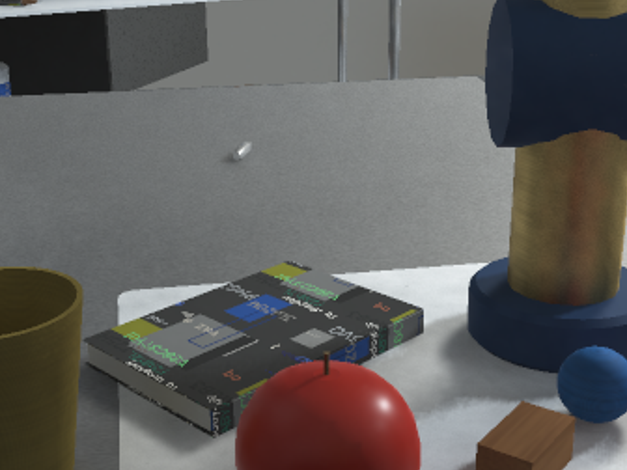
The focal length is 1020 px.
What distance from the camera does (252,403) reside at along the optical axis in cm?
44.0

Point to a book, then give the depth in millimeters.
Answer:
(247, 340), 601 millimeters

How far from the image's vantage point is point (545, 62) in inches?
21.45

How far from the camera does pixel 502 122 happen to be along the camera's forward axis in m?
0.574

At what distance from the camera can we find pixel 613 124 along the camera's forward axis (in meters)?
0.561

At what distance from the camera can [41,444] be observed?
0.465m

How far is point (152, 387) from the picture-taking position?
564 mm
